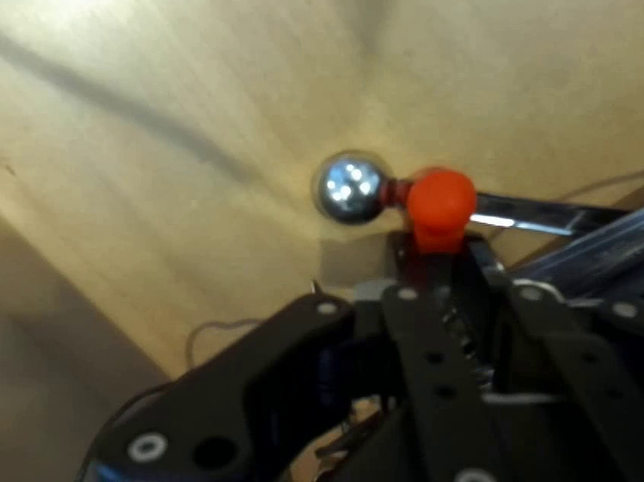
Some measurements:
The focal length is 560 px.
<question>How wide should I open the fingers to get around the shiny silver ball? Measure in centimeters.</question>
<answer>around 2.0 centimeters</answer>
